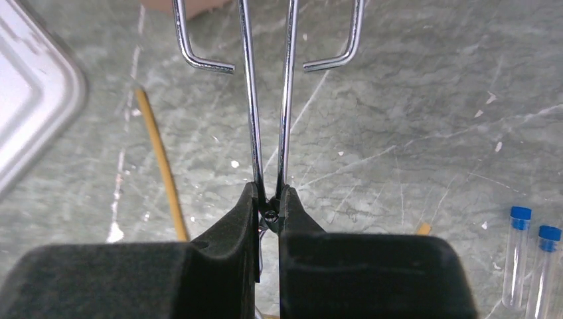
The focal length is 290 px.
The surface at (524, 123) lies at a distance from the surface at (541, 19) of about eighty-three millimetres.
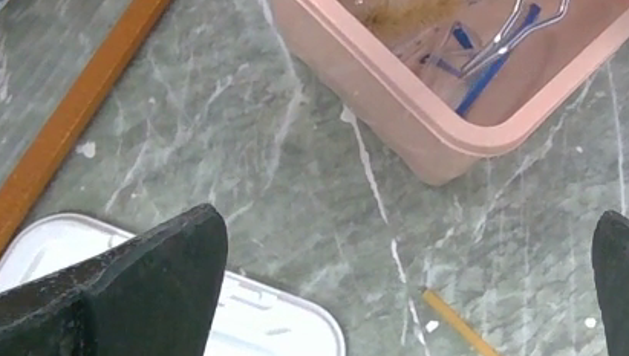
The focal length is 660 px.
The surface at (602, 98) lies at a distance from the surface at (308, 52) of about two hundred thirty-eight millimetres.
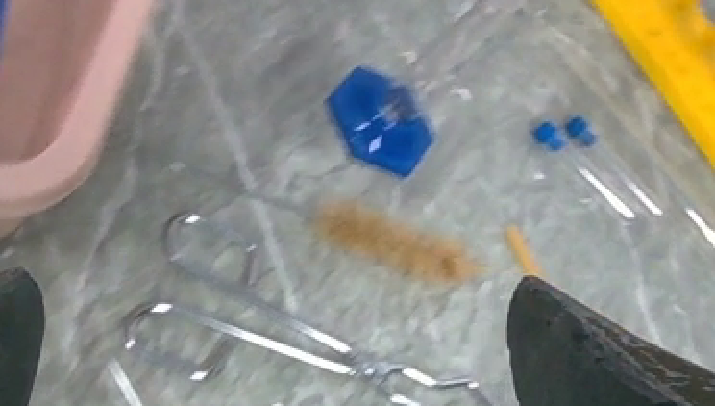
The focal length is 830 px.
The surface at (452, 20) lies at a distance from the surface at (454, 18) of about four millimetres.
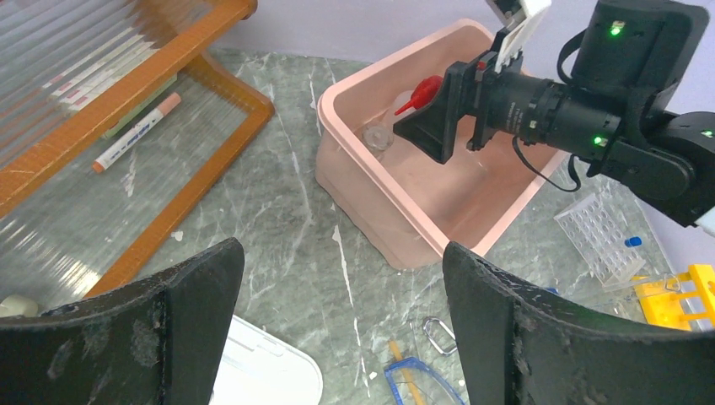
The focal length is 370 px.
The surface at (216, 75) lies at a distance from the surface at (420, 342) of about four hundred five millimetres.
